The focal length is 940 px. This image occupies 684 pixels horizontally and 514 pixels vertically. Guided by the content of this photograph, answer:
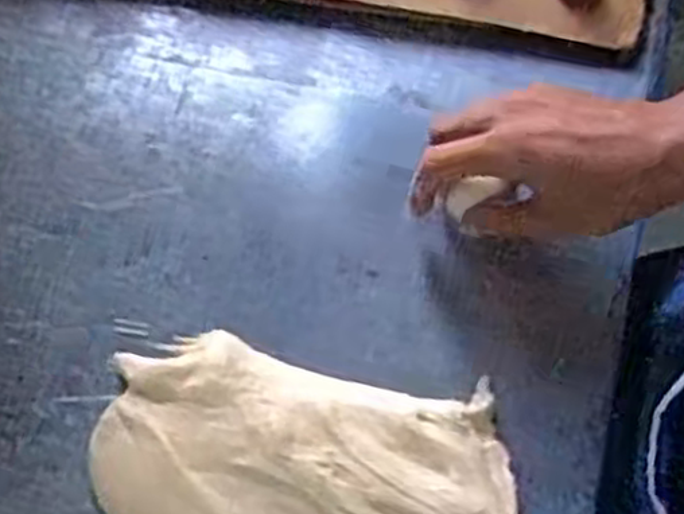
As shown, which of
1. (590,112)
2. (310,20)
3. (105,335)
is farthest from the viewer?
(310,20)

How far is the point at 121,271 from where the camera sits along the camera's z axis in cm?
54.0

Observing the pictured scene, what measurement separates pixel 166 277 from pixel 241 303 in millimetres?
46

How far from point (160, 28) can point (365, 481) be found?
1.012ft

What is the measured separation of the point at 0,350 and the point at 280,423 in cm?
17.1

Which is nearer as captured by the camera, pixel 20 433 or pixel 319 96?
pixel 20 433

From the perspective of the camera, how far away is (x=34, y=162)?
55.3 cm

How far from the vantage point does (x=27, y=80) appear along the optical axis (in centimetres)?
57.4

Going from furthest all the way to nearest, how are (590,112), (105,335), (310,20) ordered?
1. (310,20)
2. (105,335)
3. (590,112)

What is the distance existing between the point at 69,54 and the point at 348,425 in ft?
0.955

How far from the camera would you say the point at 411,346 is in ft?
1.785

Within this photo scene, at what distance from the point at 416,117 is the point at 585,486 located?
23.5 cm

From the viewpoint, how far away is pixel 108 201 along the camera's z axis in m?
0.549

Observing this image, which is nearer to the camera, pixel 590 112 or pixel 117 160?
pixel 590 112

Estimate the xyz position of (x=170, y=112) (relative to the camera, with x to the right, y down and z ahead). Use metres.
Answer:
(-0.106, -0.089, 0.571)

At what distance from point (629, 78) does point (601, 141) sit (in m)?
0.154

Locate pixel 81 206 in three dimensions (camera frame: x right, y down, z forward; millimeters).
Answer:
(-155, -30, 547)

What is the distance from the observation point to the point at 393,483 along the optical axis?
0.497 meters

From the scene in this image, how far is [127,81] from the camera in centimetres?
57.8

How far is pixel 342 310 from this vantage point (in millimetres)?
547

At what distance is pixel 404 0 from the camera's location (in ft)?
1.931

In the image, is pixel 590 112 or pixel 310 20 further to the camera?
pixel 310 20

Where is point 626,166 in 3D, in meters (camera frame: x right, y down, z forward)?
(0.138, -0.044, 0.463)
